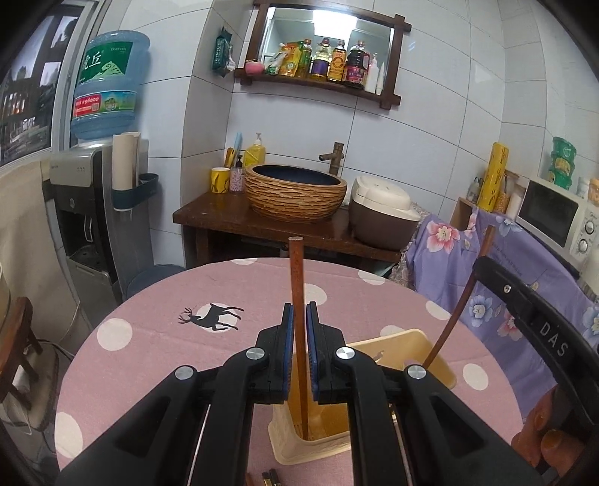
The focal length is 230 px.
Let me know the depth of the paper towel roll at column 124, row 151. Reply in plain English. Relative to the camera, the paper towel roll at column 124, row 151 sits at a depth of 17.7 inches.
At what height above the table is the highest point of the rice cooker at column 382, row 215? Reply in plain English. The top of the rice cooker at column 382, row 215 is 7.3 inches above the table.
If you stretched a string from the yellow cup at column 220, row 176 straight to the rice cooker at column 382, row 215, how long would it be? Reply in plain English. The straight-line distance between the yellow cup at column 220, row 176 and the rice cooker at column 382, row 215 is 26.7 inches.
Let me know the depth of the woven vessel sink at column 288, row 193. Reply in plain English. From the viewpoint of this photo, the woven vessel sink at column 288, row 193 is 26.7 inches away.
